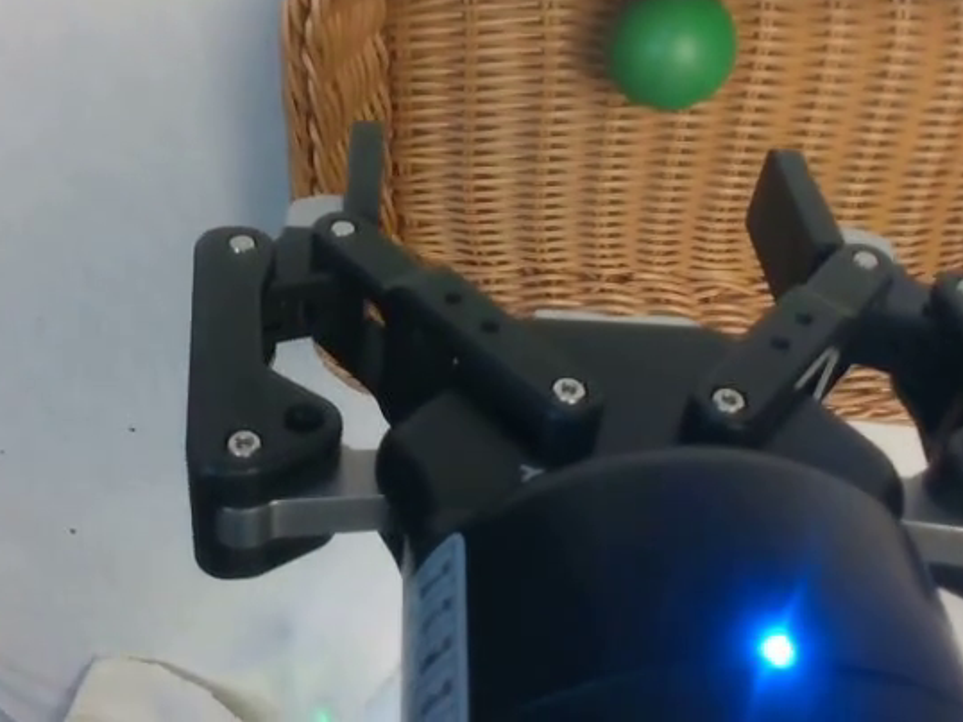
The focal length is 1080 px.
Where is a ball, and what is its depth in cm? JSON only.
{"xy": [675, 36], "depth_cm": 35.7}
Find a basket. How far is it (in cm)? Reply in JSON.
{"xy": [568, 194], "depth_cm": 43.6}
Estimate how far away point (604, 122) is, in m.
0.416
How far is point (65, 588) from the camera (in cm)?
61.5
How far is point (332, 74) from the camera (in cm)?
36.5
